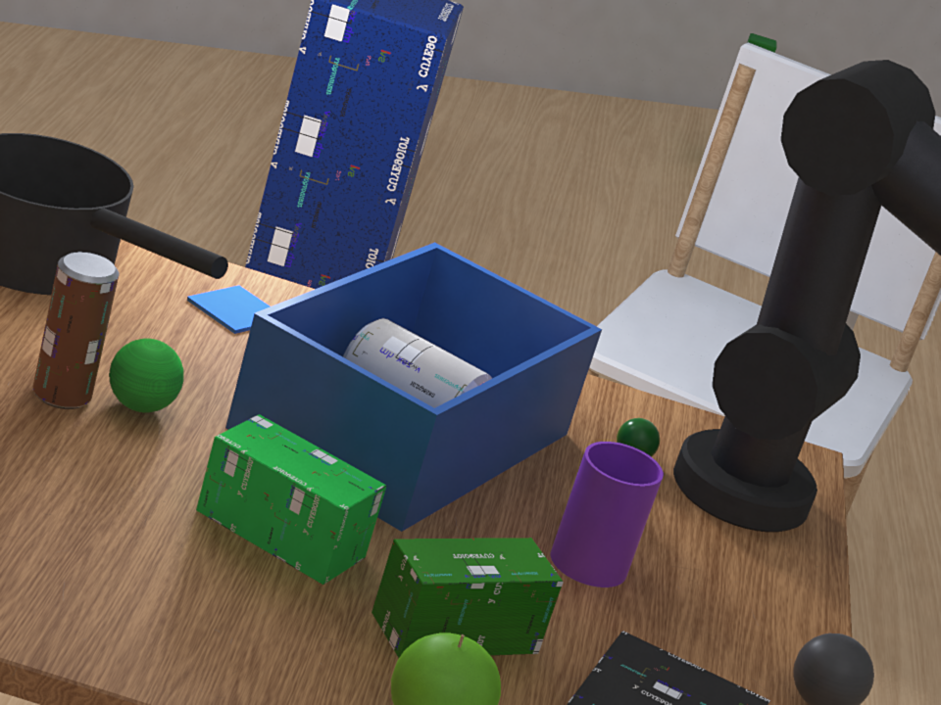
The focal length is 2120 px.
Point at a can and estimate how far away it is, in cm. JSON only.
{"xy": [74, 330], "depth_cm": 183.7}
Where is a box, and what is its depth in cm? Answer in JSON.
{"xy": [290, 498], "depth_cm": 173.4}
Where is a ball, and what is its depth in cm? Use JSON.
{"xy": [833, 671], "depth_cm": 173.8}
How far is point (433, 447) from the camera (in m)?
1.823
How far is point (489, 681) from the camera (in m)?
1.571
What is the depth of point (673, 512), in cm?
201.2
